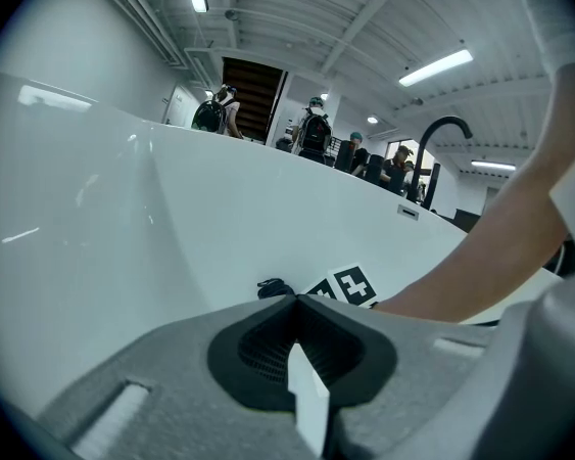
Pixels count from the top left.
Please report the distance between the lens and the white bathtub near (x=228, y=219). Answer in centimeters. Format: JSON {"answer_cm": 30.8}
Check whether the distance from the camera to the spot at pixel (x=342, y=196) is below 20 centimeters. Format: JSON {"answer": false}
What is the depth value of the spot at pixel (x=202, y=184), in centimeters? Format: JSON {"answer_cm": 28.5}
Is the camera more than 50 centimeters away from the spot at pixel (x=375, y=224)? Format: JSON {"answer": false}
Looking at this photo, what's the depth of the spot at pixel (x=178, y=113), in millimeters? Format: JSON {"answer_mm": 3062}
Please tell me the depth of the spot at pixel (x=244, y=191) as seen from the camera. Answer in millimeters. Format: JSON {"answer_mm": 305}
